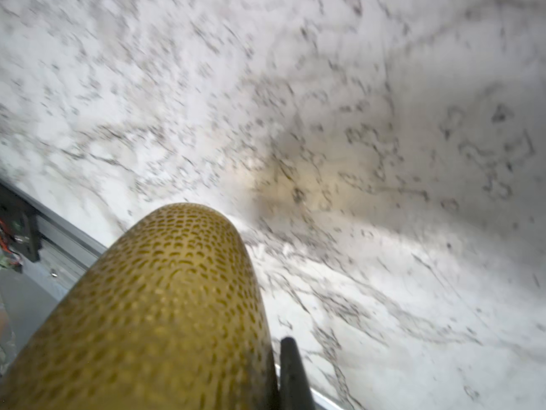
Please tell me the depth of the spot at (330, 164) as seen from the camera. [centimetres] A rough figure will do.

14 centimeters

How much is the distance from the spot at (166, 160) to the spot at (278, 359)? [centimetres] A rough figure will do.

15 centimeters

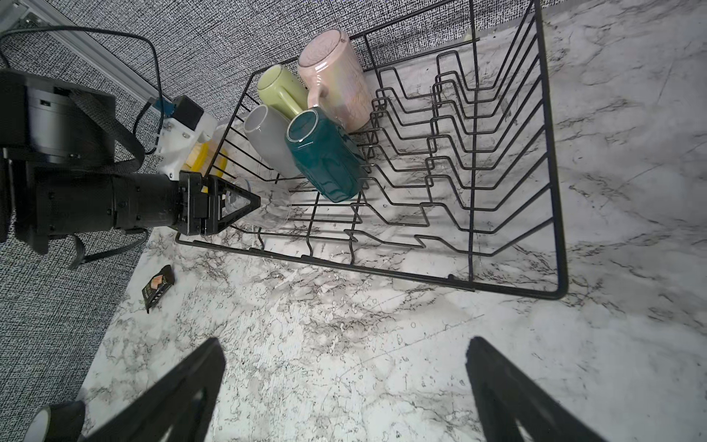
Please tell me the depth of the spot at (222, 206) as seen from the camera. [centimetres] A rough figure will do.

31 centimeters

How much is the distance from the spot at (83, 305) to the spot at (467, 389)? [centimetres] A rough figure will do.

84 centimeters

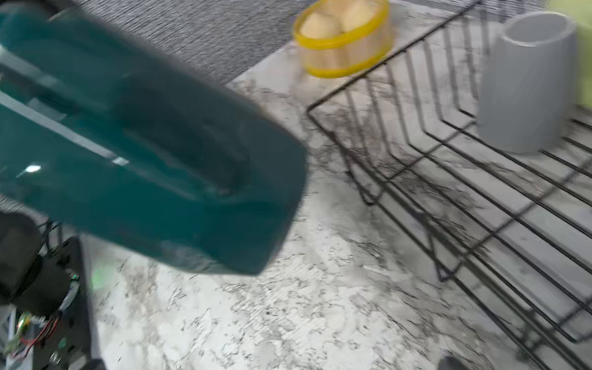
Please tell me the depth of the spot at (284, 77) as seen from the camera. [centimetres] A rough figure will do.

66 centimeters

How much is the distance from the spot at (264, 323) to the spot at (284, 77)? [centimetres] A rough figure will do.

45 centimeters

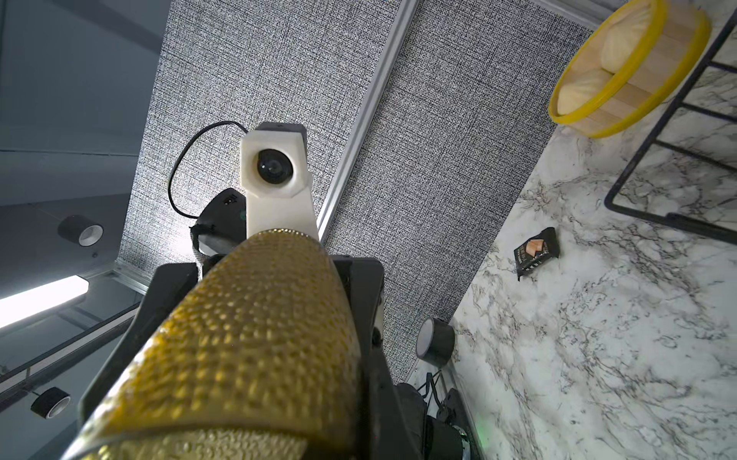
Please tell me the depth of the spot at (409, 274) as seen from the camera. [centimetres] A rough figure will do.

71 centimeters

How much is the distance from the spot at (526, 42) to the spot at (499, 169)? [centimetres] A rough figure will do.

26 centimeters

